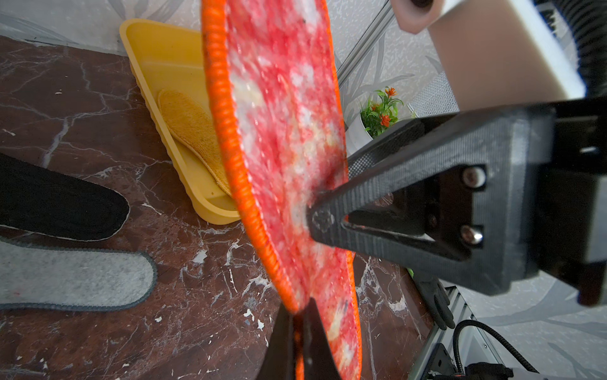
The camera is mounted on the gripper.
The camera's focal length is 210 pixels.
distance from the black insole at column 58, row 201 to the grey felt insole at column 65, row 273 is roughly 3.1 inches
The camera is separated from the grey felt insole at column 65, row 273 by 8.7 inches.
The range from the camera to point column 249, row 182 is 2.4 inches.
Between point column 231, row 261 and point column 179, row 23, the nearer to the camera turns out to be point column 231, row 261.
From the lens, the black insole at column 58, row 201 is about 9.5 inches away.
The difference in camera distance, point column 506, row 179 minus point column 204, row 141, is -11.8 inches.
